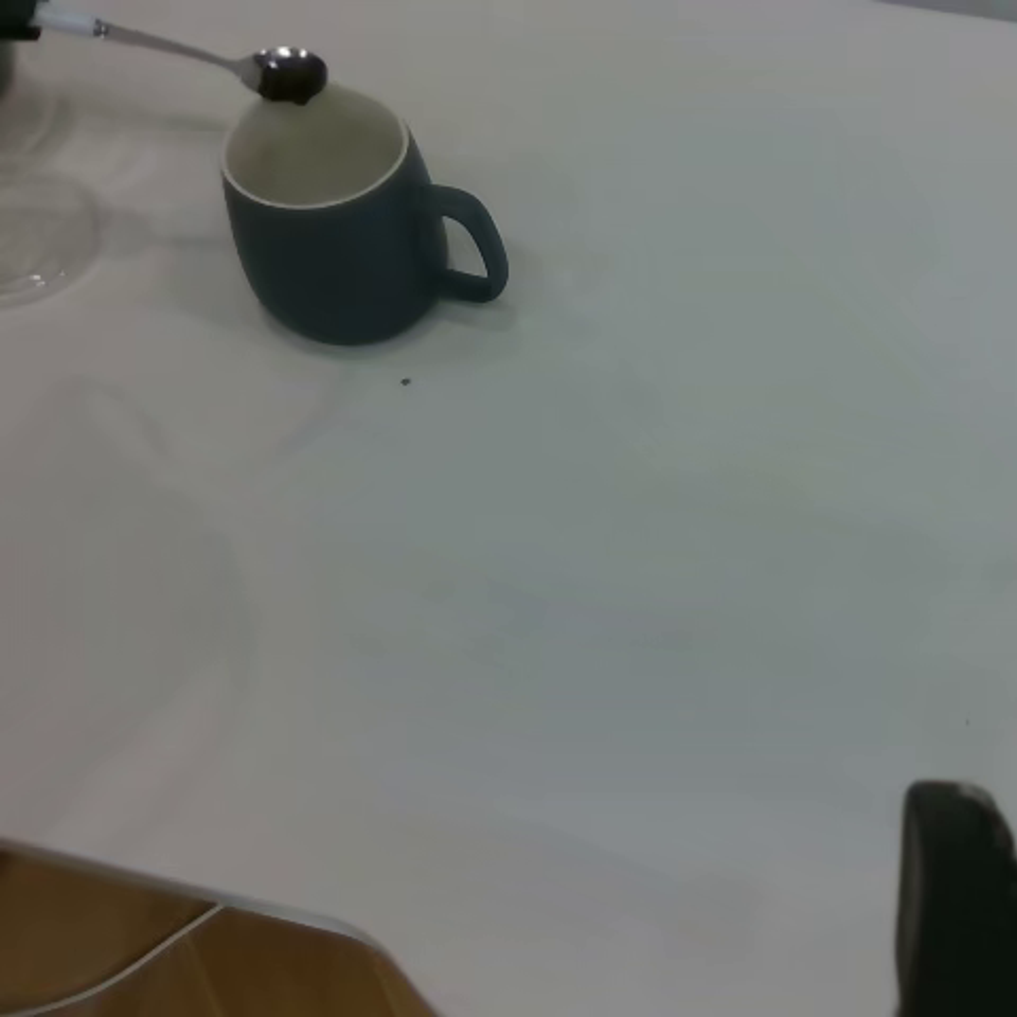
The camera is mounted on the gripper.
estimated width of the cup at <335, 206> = 9.2 centimetres.
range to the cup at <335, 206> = 52.8 centimetres.
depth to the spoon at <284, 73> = 54.9 centimetres.
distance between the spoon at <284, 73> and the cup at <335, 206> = 7.0 centimetres.
